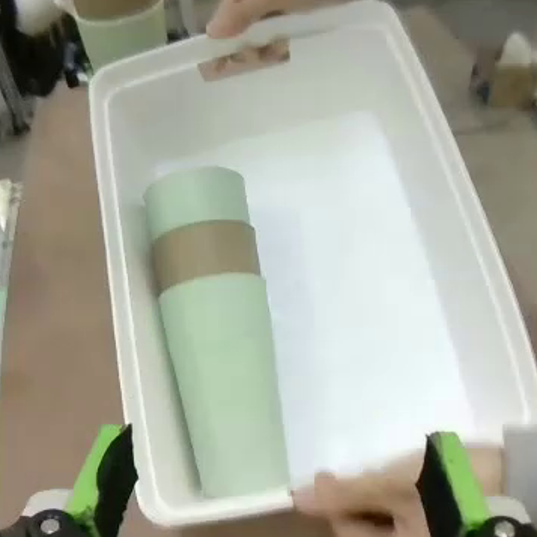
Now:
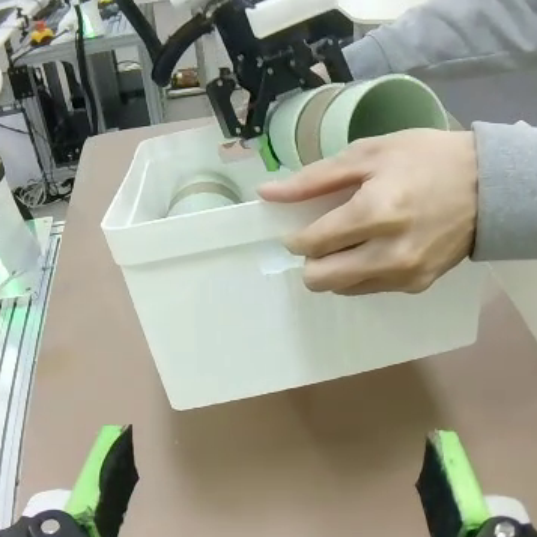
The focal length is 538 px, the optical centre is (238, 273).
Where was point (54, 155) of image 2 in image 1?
[18, 85]
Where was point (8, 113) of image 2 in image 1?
out of view
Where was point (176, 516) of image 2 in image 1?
out of view
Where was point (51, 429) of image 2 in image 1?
[25, 470]
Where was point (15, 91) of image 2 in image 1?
out of view
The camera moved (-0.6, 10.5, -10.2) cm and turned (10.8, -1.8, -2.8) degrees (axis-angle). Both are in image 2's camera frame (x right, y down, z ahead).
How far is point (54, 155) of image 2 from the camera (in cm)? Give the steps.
Same point in image 1: (18, 85)
Lens distortion: too large to triangulate
Depth: about 253.1 cm
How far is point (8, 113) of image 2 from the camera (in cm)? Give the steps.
Same point in image 1: out of view, so can't triangulate
Depth: about 243.7 cm
